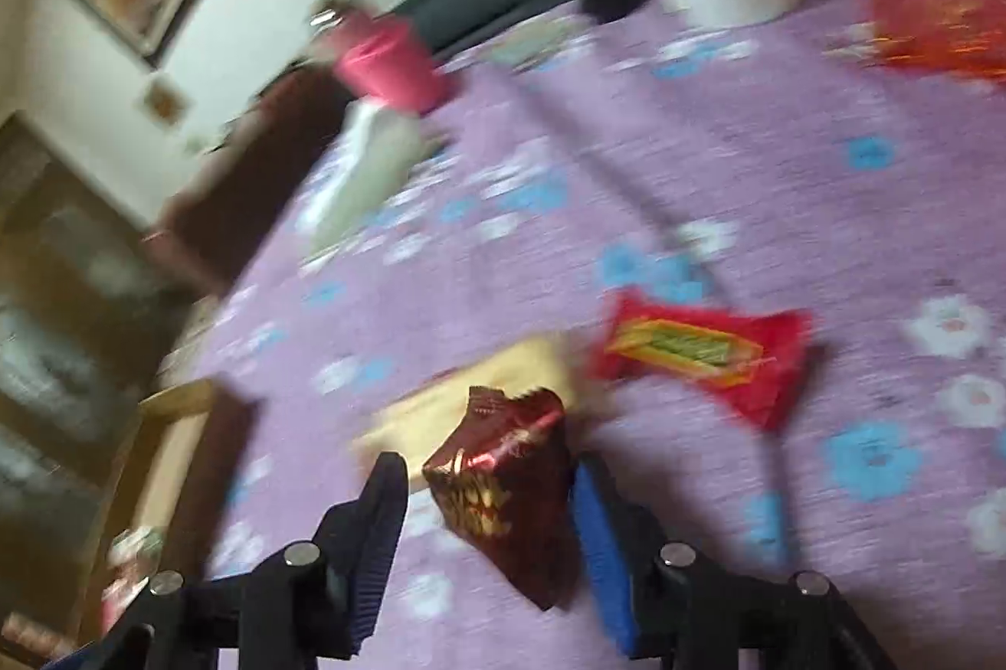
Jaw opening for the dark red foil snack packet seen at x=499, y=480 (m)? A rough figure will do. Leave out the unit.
0.03

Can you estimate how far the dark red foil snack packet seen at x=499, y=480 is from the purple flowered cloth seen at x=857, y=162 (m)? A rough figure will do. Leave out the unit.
0.18

